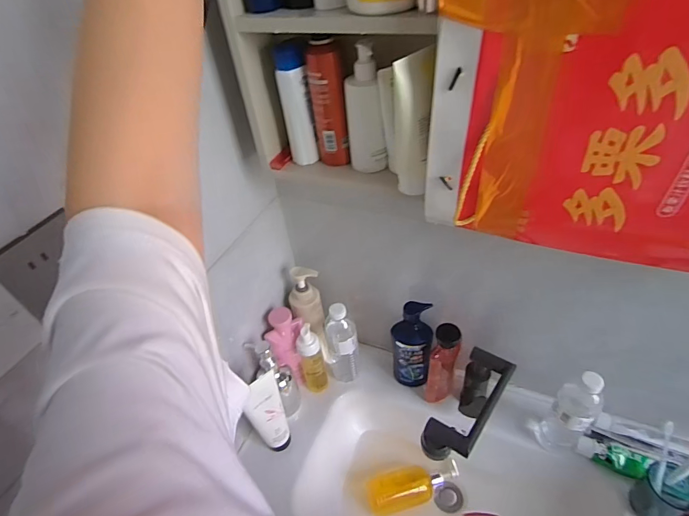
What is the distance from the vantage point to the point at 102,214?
194 millimetres

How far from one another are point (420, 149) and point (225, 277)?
1.240ft

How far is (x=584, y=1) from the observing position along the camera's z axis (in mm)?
306

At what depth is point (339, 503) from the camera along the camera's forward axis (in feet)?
2.55

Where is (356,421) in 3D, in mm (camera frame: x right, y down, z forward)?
(25, 354, 854)

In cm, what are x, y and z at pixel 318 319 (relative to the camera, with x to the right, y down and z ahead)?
(-5.5, 12.9, 82.7)

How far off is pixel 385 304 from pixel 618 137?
23.67 inches

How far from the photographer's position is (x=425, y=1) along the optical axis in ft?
1.26

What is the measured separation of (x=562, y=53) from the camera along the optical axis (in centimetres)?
33.2

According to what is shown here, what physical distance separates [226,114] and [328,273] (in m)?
0.41

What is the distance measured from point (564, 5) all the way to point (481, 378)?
607 mm

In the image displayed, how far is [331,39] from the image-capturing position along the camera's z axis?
18.92 inches

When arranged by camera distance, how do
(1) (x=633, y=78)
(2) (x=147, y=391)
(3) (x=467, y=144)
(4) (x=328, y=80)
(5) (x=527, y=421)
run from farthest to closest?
(5) (x=527, y=421)
(4) (x=328, y=80)
(3) (x=467, y=144)
(1) (x=633, y=78)
(2) (x=147, y=391)

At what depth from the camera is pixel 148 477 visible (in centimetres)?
16.3

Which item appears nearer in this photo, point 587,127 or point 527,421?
point 587,127

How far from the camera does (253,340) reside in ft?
2.49

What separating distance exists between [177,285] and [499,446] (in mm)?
785

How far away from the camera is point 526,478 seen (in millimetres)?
748

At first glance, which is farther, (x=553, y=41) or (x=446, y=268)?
(x=446, y=268)

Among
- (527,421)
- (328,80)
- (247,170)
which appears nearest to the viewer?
(328,80)

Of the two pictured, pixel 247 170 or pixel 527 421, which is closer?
pixel 247 170

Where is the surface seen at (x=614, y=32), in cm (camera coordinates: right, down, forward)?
(20.7, -17.3, 30.9)

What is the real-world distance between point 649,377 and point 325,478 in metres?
0.80
